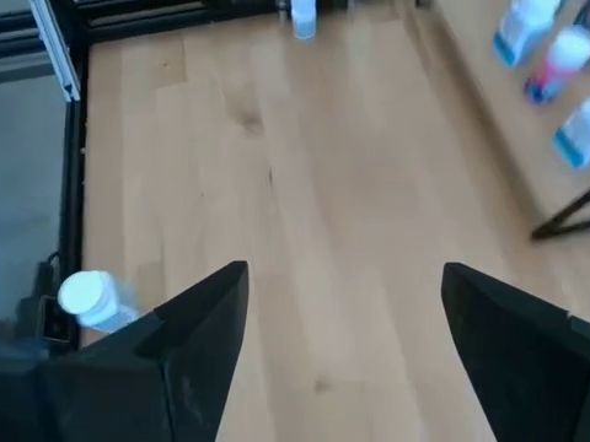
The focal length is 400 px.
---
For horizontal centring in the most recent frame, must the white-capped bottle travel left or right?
right

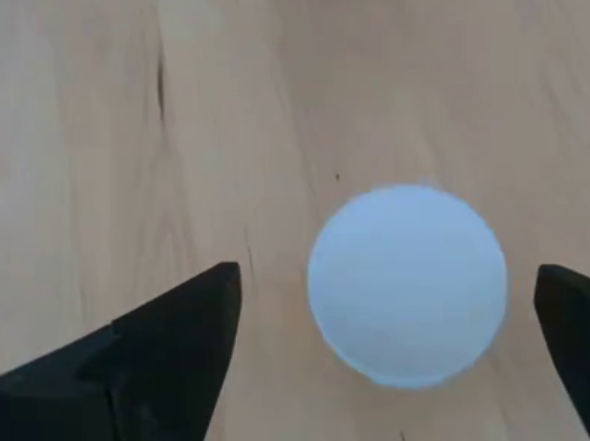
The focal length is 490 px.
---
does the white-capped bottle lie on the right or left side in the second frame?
right

